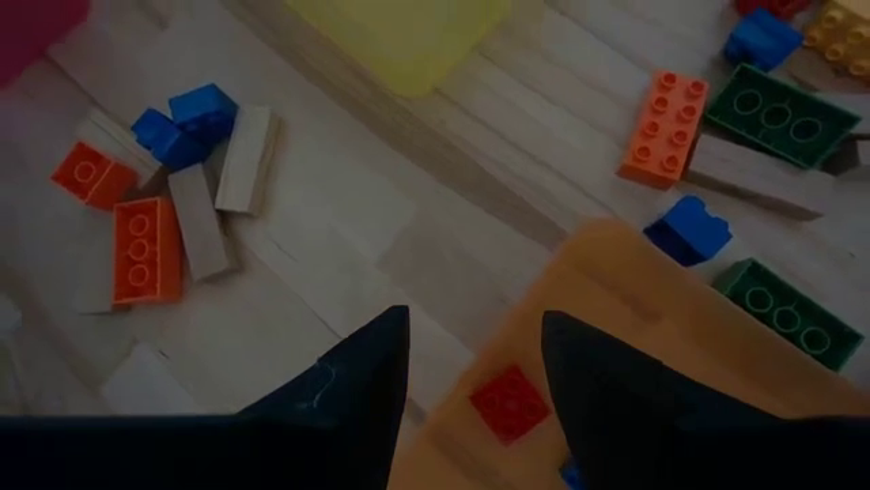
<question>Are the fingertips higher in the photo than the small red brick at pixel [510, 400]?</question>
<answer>Yes.</answer>
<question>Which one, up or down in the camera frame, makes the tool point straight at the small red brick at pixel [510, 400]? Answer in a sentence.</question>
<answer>That's a move down.</answer>
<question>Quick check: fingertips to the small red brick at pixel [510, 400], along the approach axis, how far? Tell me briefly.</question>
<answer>Approximately 10cm.</answer>
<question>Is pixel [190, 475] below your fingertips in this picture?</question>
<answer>Yes.</answer>
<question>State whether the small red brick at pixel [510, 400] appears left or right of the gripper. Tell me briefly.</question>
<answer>Easy: right.</answer>
